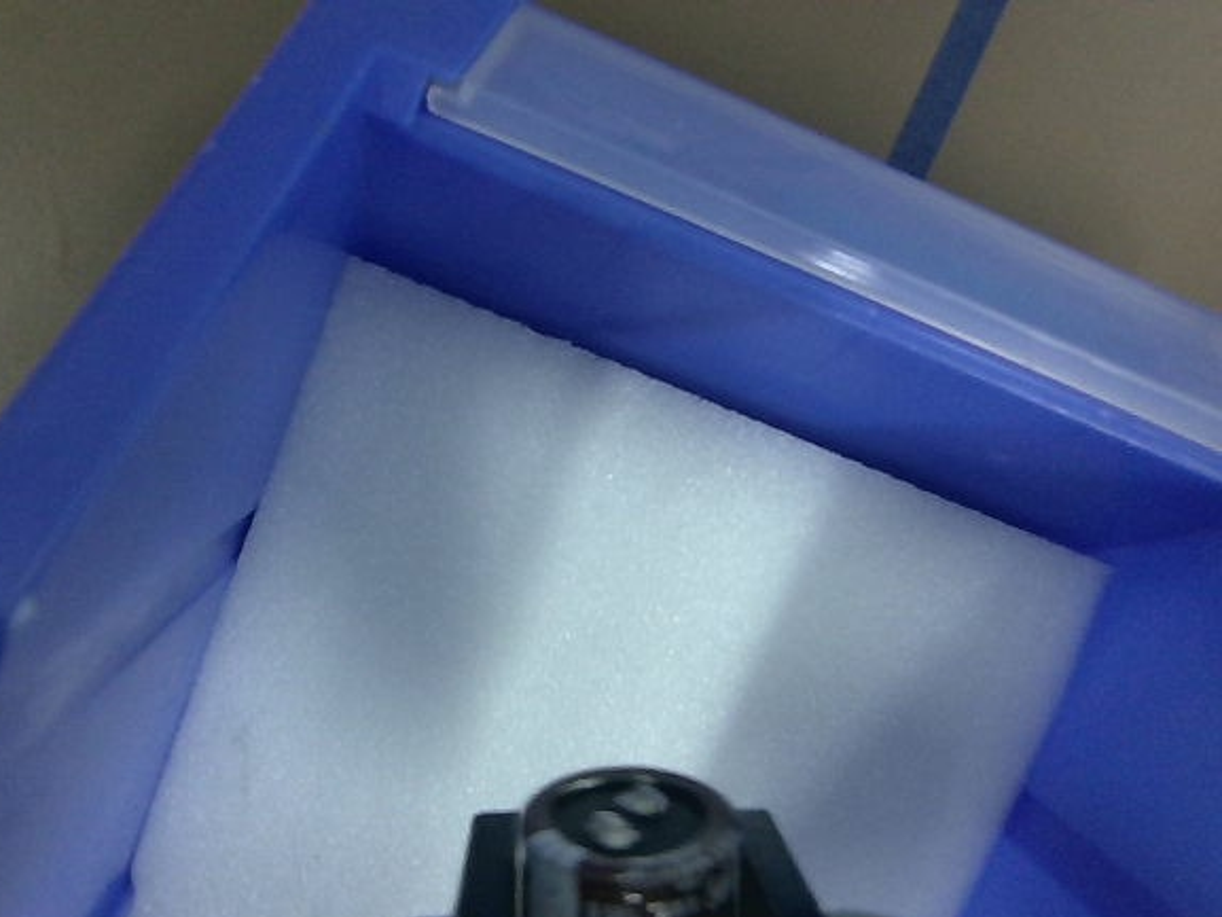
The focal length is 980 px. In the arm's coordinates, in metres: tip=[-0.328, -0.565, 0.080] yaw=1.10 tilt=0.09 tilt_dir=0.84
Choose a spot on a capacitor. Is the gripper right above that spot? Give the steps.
Capacitor: at (630, 901)
Where the gripper would land: (576, 730)
Offset right in the picture ~ -0.005 m (as if seen from straight overhead; perspective puts the point's pixel right of the landing spot)
Offset up in the picture ~ 0.016 m (as if seen from straight overhead; perspective puts the point's pixel below the landing spot)
Picture right, in the arm's axes = (cos(yaw), sin(yaw)) = (cos(1.10), sin(1.10)) = (0.454, 0.891)
Picture up, in the arm's axes = (-sin(yaw), cos(yaw)) = (-0.891, 0.454)
Move = offset right * picture right + offset up * picture up = -0.005 * (0.454, 0.891) + 0.016 * (-0.891, 0.454) = (-0.017, 0.003) m
New position = tip + move = (-0.328, -0.565) + (-0.017, 0.003) = (-0.345, -0.562) m
Length of the move = sqrt((-0.017)**2 + 0.003**2) = 0.017 m
Lined up (within 0.02 m)? 0.017 < 0.02, so yes
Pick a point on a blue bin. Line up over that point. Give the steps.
Blue bin: at (187, 424)
Where the gripper would land: (576, 730)
Offset right in the picture ~ -0.064 m
Offset up in the picture ~ 0.073 m
Picture right, in the arm's axes = (cos(yaw), sin(yaw)) = (cos(1.10), sin(1.10)) = (0.454, 0.891)
Picture up, in the arm's axes = (-sin(yaw), cos(yaw)) = (-0.891, 0.454)
Move = offset right * picture right + offset up * picture up = -0.064 * (0.454, 0.891) + 0.073 * (-0.891, 0.454) = (-0.094, -0.024) m
New position = tip + move = (-0.328, -0.565) + (-0.094, -0.024) = (-0.422, -0.589) m
Length of the move = sqrt((-0.094)**2 + (-0.024)**2) = 0.097 m
Lined up before moving (within 0.02 m)? 0.097 >= 0.02, so no
